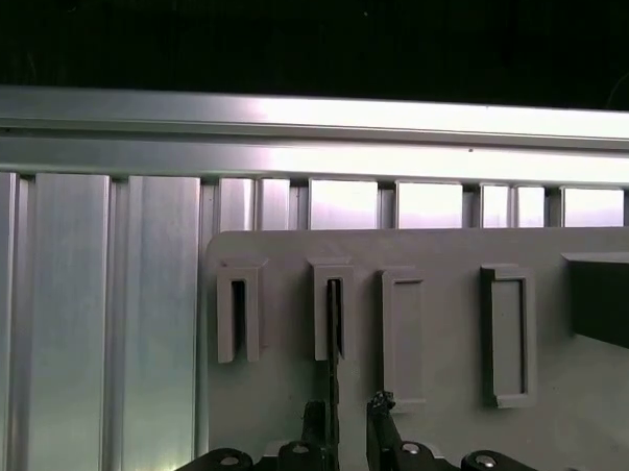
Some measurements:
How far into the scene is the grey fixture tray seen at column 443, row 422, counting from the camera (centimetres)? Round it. about 18 centimetres
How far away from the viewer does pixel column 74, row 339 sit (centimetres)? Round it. about 18 centimetres
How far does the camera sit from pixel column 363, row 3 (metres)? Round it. about 0.97 metres
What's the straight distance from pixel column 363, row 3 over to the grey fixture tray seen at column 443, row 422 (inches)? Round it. about 40 inches
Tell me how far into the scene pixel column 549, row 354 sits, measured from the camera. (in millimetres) about 184 millimetres
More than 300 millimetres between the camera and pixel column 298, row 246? nope
